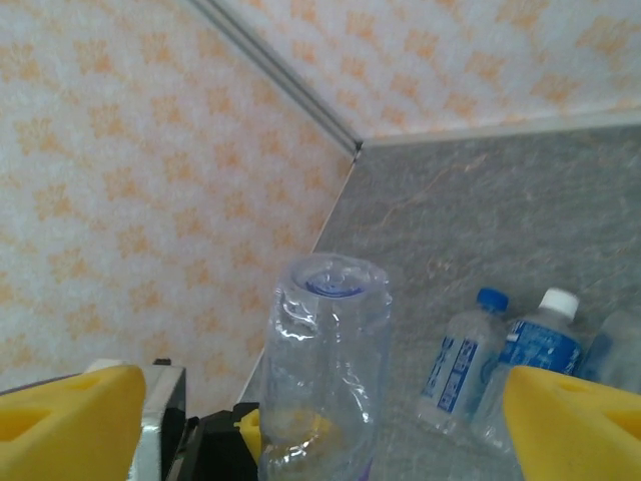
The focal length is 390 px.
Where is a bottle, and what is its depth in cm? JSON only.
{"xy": [475, 335], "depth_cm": 41.0}
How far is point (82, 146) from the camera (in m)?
0.57
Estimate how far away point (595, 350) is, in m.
0.34
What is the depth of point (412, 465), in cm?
44.2
